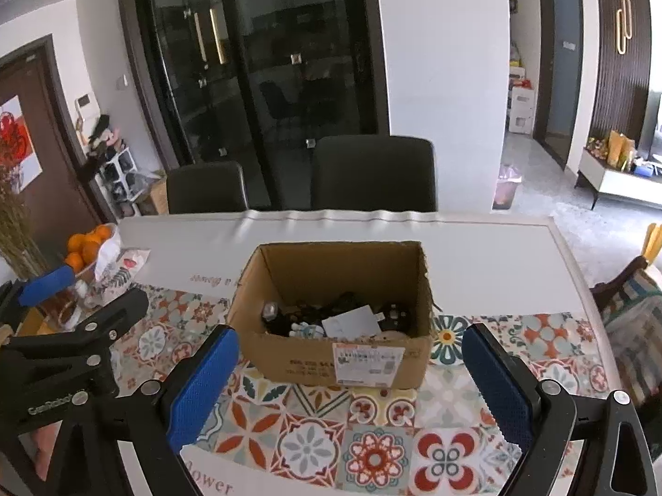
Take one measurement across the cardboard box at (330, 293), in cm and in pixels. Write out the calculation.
Physical span ≈ 19.8 cm
Edges: (330, 242), (330, 385)
Span in pixels = 385 - 242 = 143 px
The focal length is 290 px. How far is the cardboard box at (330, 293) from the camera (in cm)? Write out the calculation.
Depth = focal length × physical span / span in pixels = 290 × 19.8 / 143 = 40.2 cm
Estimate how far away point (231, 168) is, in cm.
79.0
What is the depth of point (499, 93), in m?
1.120
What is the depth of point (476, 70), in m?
1.073
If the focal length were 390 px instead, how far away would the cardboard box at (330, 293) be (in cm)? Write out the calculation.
Depth = focal length × physical span / span in pixels = 390 × 19.8 / 143 = 54.0 cm
